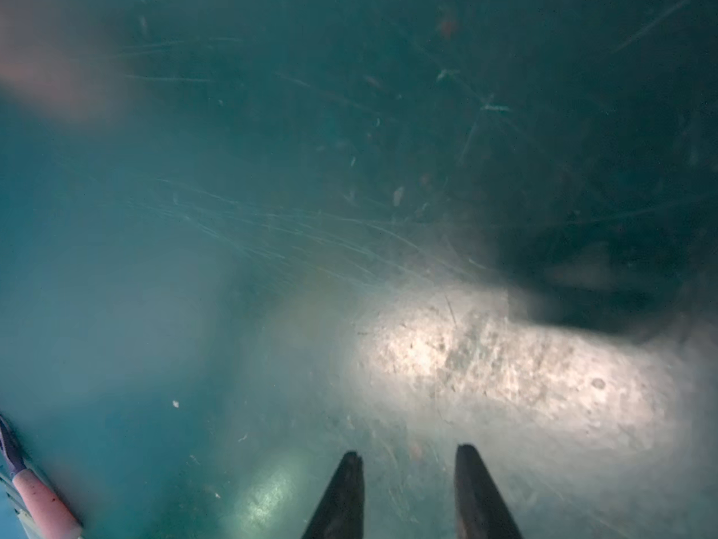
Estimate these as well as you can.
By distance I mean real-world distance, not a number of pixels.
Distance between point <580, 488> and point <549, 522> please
Estimated: 1.9 centimetres.
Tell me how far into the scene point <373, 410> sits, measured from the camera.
Maybe 15.5 centimetres.
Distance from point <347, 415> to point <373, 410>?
Roughly 1.5 centimetres.
